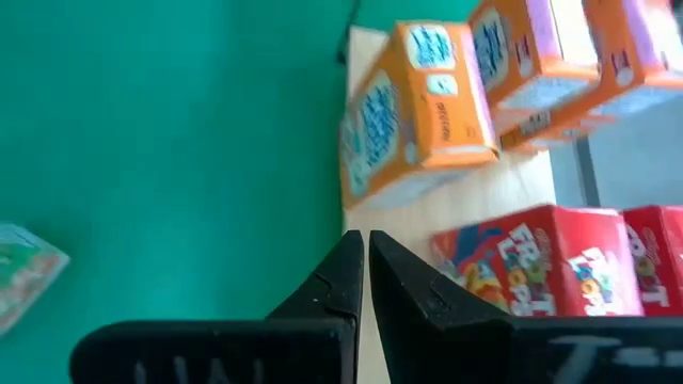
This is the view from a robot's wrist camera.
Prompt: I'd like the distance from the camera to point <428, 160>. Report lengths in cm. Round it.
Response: 15 cm

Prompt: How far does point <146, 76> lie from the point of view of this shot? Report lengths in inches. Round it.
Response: 12 in

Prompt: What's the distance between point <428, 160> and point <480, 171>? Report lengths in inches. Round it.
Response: 7 in

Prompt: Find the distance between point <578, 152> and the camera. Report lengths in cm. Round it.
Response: 143 cm

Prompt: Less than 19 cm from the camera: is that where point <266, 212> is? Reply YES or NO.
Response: NO

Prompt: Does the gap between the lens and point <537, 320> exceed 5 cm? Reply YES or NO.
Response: NO

